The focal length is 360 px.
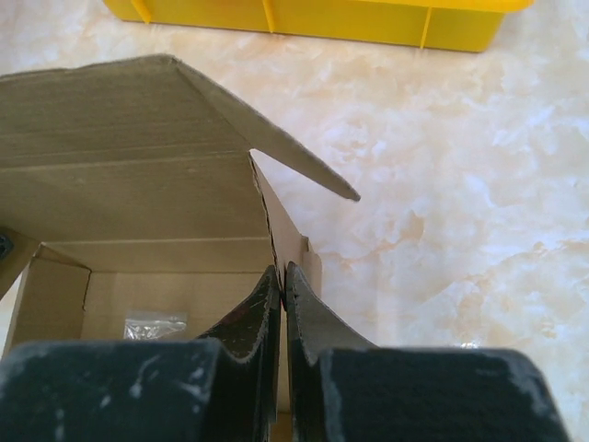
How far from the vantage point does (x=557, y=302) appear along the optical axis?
0.709 ft

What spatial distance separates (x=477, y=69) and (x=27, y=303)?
0.354 m

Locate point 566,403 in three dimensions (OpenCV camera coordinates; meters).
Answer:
(0.152, 0.101, 0.200)

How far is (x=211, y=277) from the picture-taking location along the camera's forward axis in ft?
0.834

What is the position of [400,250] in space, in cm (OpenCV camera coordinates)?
(7.1, 1.8, 24.1)

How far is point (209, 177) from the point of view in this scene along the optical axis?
0.144 meters

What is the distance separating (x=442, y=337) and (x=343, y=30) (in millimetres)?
242

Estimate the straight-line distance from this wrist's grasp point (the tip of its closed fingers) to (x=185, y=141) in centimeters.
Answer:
6.5

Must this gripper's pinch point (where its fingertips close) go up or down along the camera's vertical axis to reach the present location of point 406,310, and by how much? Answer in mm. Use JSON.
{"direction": "down", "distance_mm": 35}

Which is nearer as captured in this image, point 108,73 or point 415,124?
point 108,73

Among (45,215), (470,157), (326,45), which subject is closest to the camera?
(45,215)

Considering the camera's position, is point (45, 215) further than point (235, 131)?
Yes

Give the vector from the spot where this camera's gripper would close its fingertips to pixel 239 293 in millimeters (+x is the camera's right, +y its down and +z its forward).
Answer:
(-34, 27, 99)

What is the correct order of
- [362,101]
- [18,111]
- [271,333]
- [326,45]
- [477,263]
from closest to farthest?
[271,333]
[18,111]
[477,263]
[362,101]
[326,45]

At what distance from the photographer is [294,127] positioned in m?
0.285

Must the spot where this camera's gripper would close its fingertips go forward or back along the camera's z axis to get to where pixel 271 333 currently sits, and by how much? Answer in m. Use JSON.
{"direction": "back", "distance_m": 0.068}

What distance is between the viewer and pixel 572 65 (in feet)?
0.862

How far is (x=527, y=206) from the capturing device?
0.237 metres

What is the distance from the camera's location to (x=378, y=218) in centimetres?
25.1

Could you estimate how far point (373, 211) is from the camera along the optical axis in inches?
9.95

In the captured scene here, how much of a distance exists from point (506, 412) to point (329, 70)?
30.2 centimetres

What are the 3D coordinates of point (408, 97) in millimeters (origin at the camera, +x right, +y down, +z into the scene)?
(88, -98, 276)

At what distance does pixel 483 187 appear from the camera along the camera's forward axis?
24.5 centimetres

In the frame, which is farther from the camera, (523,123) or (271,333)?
(523,123)

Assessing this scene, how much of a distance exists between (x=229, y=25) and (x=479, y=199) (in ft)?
0.837

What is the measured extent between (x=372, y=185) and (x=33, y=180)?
19.9 centimetres

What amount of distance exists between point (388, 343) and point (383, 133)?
151 mm
